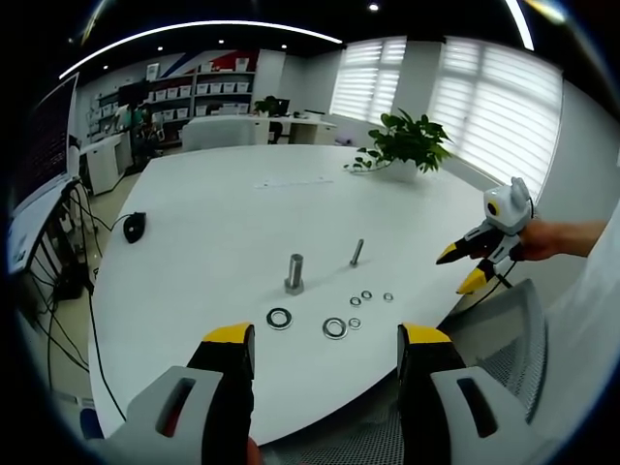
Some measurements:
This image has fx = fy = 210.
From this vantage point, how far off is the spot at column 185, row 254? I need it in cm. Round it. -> 33 centimetres
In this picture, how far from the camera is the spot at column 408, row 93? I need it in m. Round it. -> 2.13 metres
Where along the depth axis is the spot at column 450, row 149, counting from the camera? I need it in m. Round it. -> 1.92 metres
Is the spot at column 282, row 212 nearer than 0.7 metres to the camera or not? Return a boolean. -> true
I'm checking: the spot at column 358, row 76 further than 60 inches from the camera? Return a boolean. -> true
